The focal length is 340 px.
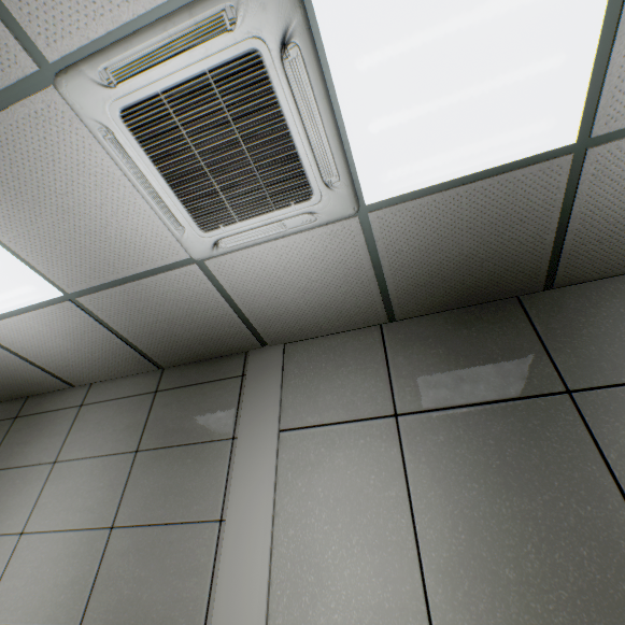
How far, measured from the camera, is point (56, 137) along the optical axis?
150 centimetres

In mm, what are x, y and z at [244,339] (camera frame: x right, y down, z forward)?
(-528, 206, 2666)

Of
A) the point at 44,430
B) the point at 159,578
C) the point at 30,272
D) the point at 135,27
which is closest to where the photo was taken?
the point at 135,27

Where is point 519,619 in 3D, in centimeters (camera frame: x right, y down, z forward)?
(84, 124, 142)

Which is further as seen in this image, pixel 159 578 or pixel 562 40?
pixel 159 578

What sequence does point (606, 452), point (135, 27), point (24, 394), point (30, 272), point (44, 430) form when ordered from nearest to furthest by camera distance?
1. point (135, 27)
2. point (606, 452)
3. point (30, 272)
4. point (44, 430)
5. point (24, 394)

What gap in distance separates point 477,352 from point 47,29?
8.33ft

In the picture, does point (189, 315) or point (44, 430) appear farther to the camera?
point (44, 430)

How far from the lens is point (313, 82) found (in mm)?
1315

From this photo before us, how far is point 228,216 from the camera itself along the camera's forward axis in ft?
5.75

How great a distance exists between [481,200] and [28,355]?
3522mm

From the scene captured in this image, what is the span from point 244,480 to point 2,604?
1.75 m

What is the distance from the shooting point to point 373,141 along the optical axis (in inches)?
60.0

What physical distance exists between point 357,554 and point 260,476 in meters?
0.69

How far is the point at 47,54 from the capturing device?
1273 millimetres

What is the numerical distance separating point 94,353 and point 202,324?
106cm

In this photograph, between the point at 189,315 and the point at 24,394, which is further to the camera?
the point at 24,394

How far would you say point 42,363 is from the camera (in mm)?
2928

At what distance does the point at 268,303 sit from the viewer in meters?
2.35

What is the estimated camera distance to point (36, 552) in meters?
2.32

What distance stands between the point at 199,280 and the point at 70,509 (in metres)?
1.91

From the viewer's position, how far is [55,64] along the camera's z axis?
4.29 ft

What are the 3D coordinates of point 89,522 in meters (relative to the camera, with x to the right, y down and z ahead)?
(-1.51, 1.42, 2.33)
